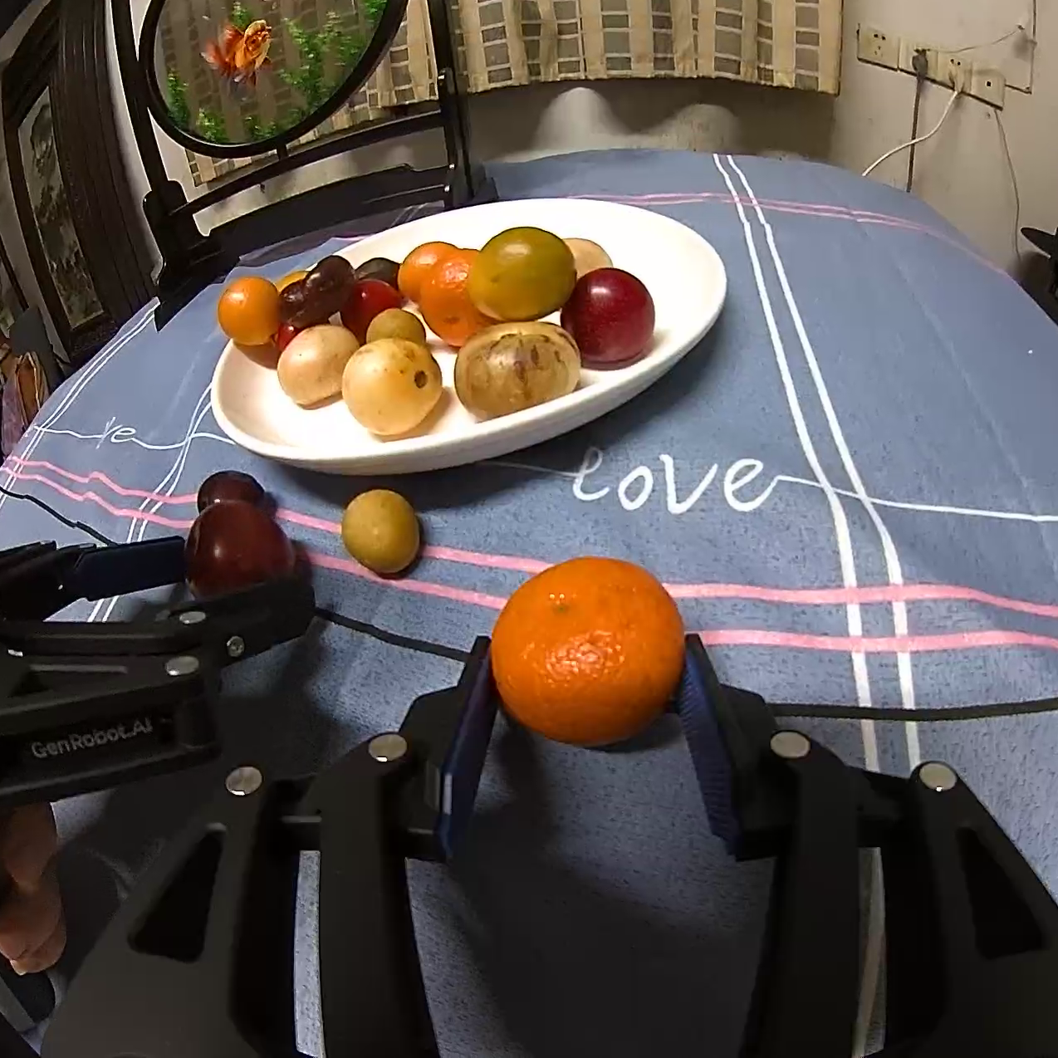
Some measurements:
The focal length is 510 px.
measured depth of the large orange near [590, 636] (cm): 10
measured depth of the white plate near [669, 257] (cm): 24
the large orange near [590, 636] est. width (cm): 4
